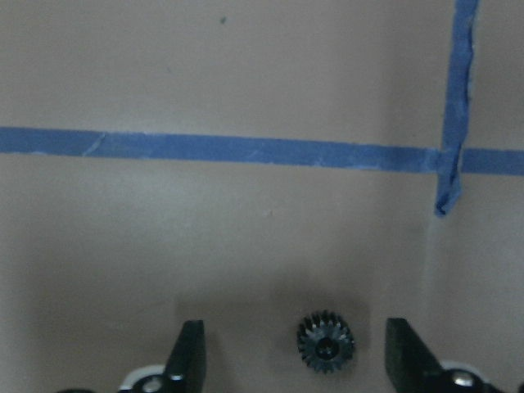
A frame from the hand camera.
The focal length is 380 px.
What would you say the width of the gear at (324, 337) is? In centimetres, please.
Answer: 2.1 cm
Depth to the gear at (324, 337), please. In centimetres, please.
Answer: 15.0 cm
